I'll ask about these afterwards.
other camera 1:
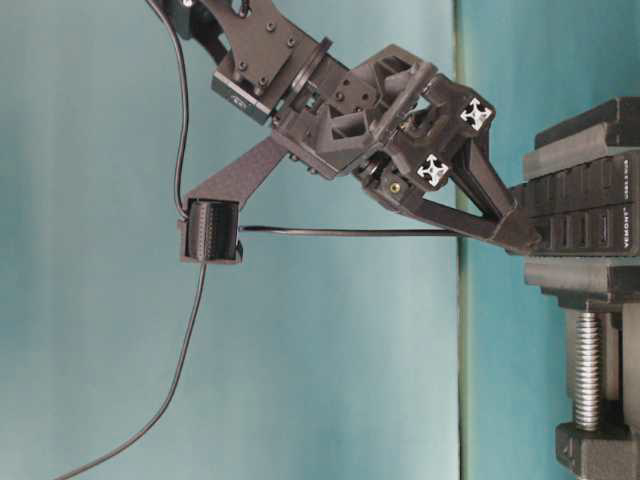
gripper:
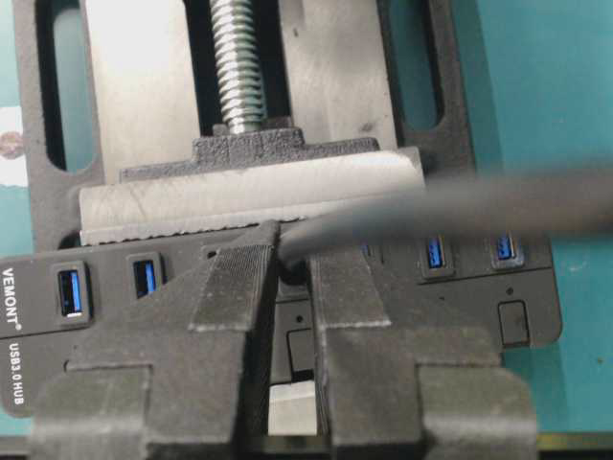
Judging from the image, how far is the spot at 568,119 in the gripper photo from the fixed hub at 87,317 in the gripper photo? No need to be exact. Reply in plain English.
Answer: The distance of the spot at 568,119 in the gripper photo from the fixed hub at 87,317 in the gripper photo is about 19 centimeters.
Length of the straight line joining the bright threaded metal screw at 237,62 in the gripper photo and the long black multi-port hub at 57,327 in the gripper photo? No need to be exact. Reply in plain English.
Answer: The Euclidean distance from the bright threaded metal screw at 237,62 in the gripper photo to the long black multi-port hub at 57,327 in the gripper photo measures 9 centimeters.
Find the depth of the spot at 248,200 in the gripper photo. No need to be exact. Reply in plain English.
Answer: Looking through the camera, the spot at 248,200 in the gripper photo is about 18 centimeters away.
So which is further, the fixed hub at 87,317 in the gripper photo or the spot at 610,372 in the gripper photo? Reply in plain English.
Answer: Measured from the camera, the farther of the fixed hub at 87,317 in the gripper photo and the spot at 610,372 in the gripper photo is the spot at 610,372 in the gripper photo.
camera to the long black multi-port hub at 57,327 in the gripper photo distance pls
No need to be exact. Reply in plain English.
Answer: The distance between the camera and the long black multi-port hub at 57,327 in the gripper photo comes out to 17 centimeters.
